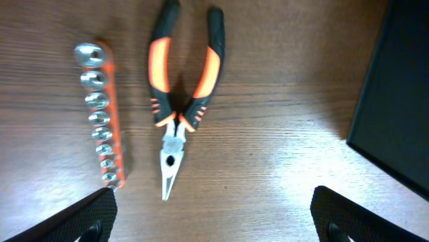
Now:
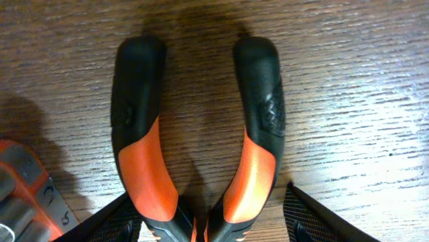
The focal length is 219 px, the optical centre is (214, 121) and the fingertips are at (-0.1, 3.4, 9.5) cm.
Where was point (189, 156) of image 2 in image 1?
[179, 67]
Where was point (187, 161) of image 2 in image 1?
[177, 70]
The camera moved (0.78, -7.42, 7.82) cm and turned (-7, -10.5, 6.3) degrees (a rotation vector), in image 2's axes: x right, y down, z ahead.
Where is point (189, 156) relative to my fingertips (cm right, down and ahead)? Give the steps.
Match in image 1: (179, 67)
Lens distortion: small
Corrected for the turn = (179, 67) rotated by (7, 10.5, -6.3) degrees = (212, 41)
Parallax in y = 41 - 156 = -115 px
Pixels from centre = 41 - 121 = -80 px
Depth = (focal length * move down - pixels from centre * move ahead) / parallax = (219 * (-7.42) - (-80) * 7.82) / (-115) = (-1624.98 - (-625.6)) / (-115) = -999.38 / (-115) = 8.7 cm
Right of the camera = (x - centre x) * depth / focal length = (189 - 214) * 8.7 / 219 = -1.0 cm
Down from the camera = (y - centre y) * depth / focal length = (156 - 121) * 8.7 / 219 = 1.4 cm
From the fingertips = (right, down, depth) - fingertips = (-1.0, 1.4, 8.7) - (-0.1, 3.4, 9.5) = (-0.9, -2.0, -0.8) cm
Between the fingers? no
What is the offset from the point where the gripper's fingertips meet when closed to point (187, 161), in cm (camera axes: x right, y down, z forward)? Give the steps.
Match in image 1: (177, 70)
Lens distortion: small
Corrected for the turn = (177, 70) rotated by (7, 10.5, -6.3) degrees = (210, 44)
Parallax in y = 44 - 161 = -117 px
Pixels from centre = 44 - 121 = -77 px
Depth = (focal length * move down - pixels from centre * move ahead) / parallax = (219 * (-7.42) - (-77) * 7.82) / (-117) = (-1624.98 - (-602.14)) / (-117) = -1022.84 / (-117) = 8.7 cm
Right of the camera = (x - centre x) * depth / focal length = (187 - 214) * 8.7 / 219 = -1.1 cm
Down from the camera = (y - centre y) * depth / focal length = (161 - 121) * 8.7 / 219 = 1.6 cm
From the fingertips = (right, down, depth) - fingertips = (-1.1, 1.6, 8.7) - (-0.1, 3.4, 9.5) = (-1.0, -1.8, -0.8) cm
Between the fingers? no
